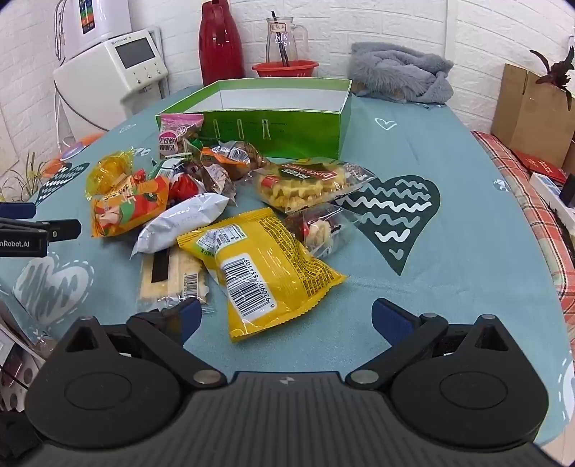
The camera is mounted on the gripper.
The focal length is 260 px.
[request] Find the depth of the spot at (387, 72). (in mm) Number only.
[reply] 494
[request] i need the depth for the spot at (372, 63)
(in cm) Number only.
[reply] 52.1
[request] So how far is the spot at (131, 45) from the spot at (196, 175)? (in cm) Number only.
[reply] 78.6
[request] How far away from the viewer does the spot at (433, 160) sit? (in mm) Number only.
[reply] 335
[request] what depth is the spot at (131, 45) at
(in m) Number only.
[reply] 0.615
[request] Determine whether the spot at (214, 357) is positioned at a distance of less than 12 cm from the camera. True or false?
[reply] false
